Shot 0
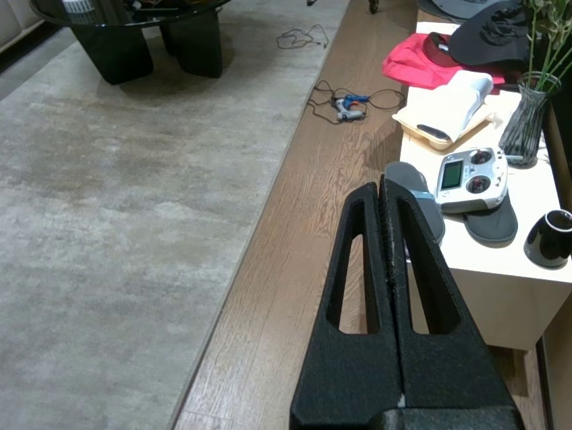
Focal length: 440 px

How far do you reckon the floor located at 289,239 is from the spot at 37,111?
4.6 feet.

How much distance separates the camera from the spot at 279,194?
5.3 feet.

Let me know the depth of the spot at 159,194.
5.5 feet.

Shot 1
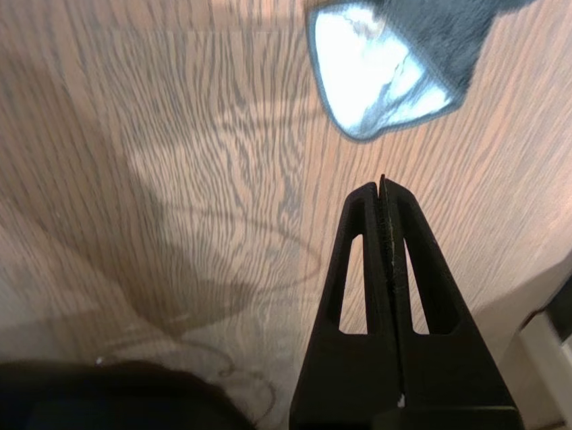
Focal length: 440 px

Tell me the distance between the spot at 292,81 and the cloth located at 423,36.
0.3 feet.

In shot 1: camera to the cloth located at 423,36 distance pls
0.8 feet.

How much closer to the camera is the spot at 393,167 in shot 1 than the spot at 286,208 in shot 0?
3.9 feet.

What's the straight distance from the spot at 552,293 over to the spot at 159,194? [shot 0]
4.4 feet.

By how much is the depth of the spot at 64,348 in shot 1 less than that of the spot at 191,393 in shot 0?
2.2 feet.

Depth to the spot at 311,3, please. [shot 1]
0.8 feet.

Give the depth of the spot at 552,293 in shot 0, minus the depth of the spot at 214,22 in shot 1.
1.9 feet.

